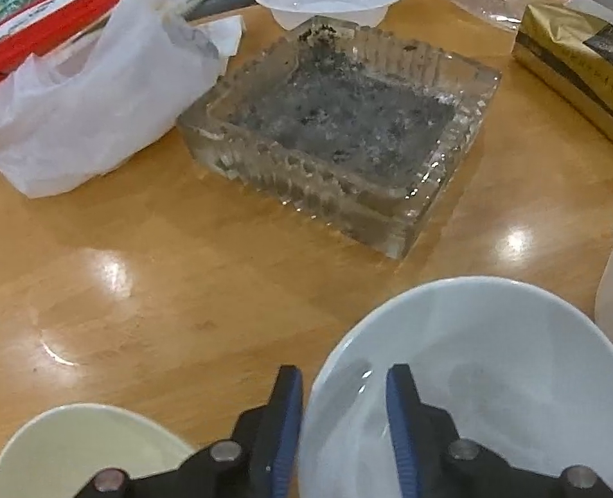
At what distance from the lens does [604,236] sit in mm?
198

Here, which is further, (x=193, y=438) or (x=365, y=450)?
(x=193, y=438)

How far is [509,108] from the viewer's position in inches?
10.30

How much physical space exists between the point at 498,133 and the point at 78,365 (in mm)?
305

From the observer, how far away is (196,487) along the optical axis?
0.211 feet

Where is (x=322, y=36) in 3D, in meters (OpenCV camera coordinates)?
(0.009, -0.161, 0.266)

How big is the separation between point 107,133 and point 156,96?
0.036 m

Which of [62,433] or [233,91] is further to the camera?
[233,91]

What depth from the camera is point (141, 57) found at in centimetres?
18.7

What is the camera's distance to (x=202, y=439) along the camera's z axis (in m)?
0.161

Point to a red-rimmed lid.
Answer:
(31, 26)

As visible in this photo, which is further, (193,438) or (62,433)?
(193,438)

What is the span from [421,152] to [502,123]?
8.6 centimetres

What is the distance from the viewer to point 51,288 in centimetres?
21.1

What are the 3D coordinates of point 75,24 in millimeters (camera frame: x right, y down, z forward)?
(-152, -146, 191)

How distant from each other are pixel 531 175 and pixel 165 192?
0.778 ft

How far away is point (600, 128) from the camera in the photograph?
24.4cm
